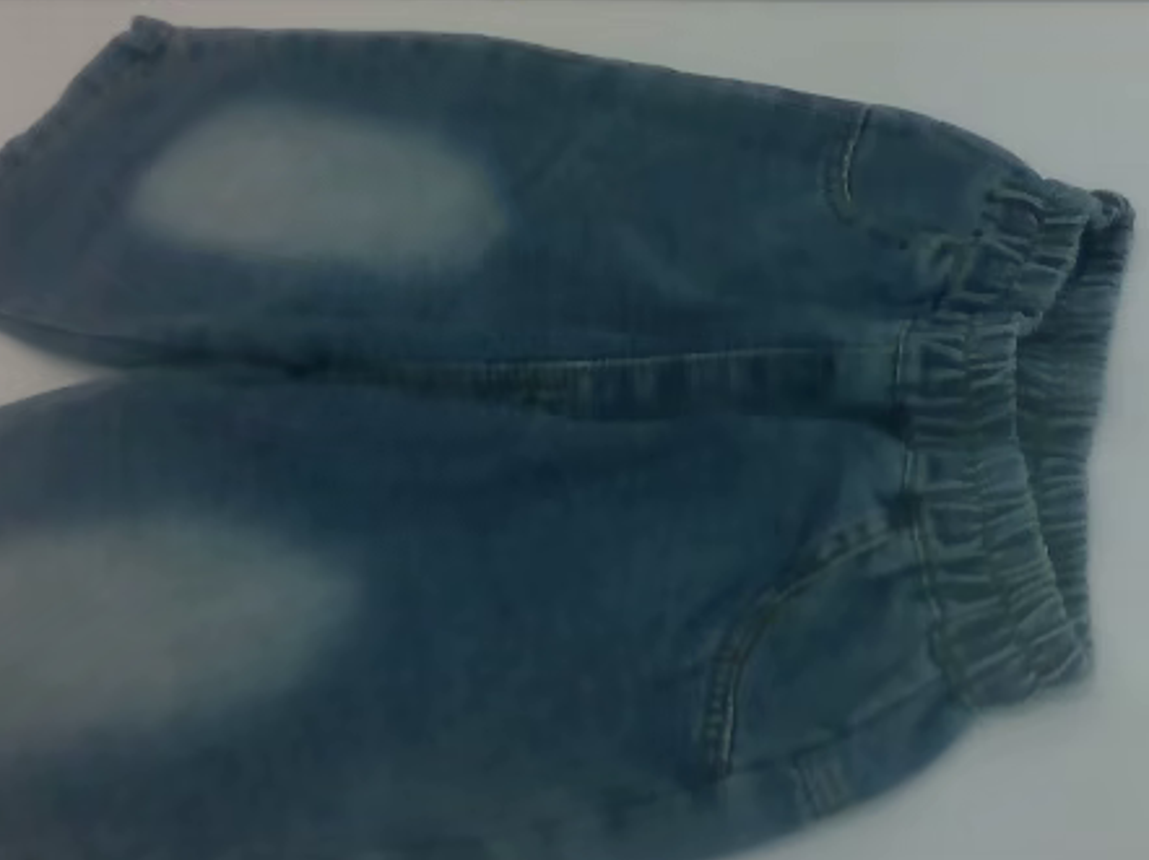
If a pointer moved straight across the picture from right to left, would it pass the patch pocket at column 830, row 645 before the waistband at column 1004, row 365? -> no
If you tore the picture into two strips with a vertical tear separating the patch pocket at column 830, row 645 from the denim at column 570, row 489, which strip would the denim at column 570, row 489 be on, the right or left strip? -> left
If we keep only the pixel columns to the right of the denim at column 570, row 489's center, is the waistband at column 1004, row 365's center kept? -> yes
